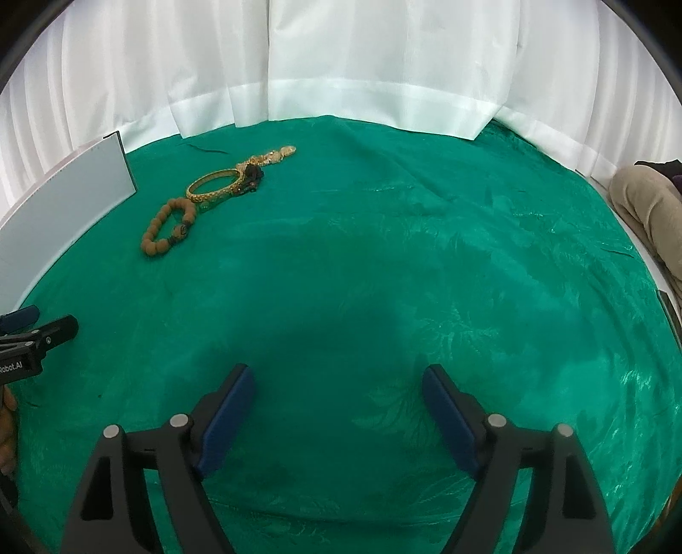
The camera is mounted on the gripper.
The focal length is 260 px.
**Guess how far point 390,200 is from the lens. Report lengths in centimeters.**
about 20.9 centimeters

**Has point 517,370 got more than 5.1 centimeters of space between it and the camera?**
yes

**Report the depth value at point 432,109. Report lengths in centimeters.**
about 35.7 centimeters

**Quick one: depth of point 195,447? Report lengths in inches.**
about 2.6 inches

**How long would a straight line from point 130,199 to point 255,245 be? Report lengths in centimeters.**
about 25.9 centimeters

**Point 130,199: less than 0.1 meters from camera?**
no

